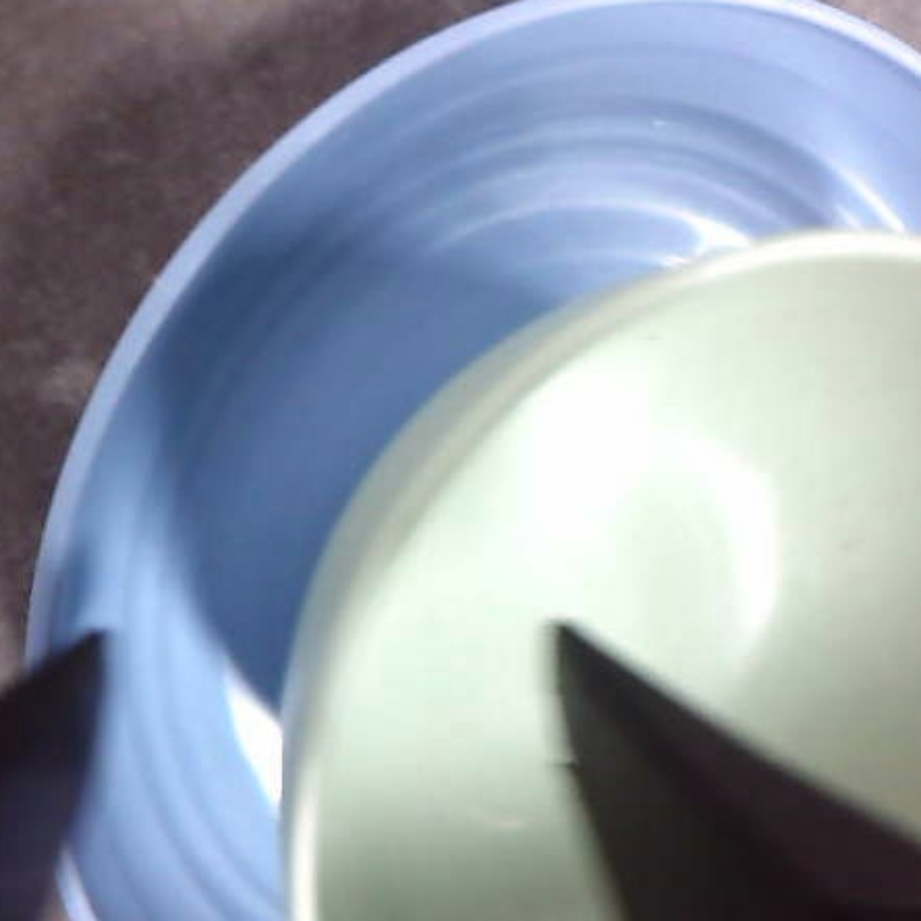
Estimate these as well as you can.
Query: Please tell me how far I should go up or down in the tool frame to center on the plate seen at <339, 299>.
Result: 4 cm up
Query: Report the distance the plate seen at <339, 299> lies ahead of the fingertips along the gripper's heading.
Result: approximately 4 cm
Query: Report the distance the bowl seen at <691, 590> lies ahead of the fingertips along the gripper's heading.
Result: approximately 4 cm
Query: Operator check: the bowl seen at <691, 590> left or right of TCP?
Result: right
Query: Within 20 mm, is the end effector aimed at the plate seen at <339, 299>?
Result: nope
